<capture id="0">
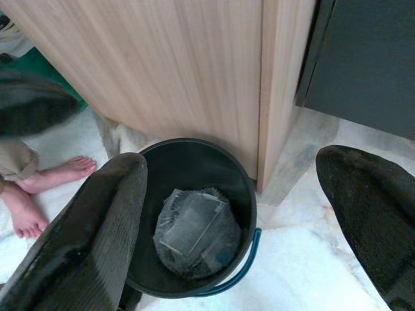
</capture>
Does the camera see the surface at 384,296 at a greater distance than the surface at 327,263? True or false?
False
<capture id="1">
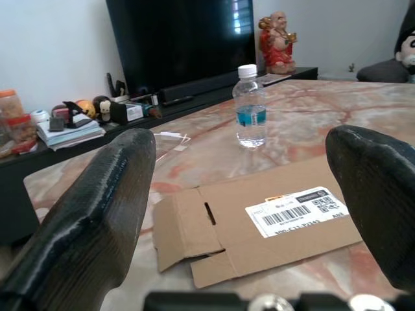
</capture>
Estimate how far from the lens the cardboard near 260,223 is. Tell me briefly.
I'd say 260mm.
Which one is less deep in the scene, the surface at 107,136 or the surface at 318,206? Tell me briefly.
Should be the surface at 318,206.
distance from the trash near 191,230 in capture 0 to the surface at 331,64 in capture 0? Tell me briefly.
That's roughly 452mm.
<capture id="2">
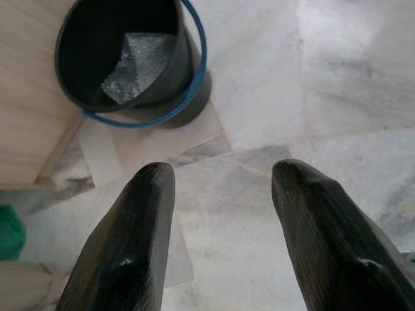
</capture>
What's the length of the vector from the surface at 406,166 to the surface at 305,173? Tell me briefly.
Best guess: 623mm.
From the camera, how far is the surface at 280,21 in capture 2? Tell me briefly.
Estimated at 704mm.
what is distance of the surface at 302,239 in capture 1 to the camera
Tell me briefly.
Estimated at 237mm.
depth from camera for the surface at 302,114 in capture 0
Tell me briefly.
It's roughly 780mm from the lens.
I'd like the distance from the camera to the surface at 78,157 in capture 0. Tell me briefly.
It's 882mm away.
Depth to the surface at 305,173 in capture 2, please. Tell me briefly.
83mm.
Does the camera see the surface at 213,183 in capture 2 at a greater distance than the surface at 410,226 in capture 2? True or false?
True
